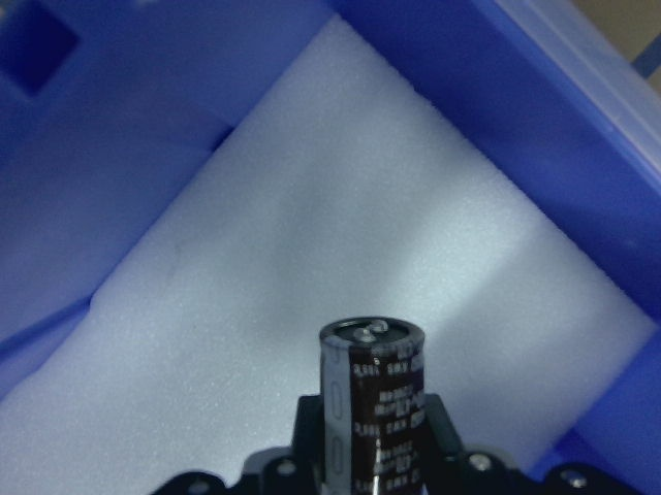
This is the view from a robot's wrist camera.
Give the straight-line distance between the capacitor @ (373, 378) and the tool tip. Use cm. approximately 3.5 centimeters
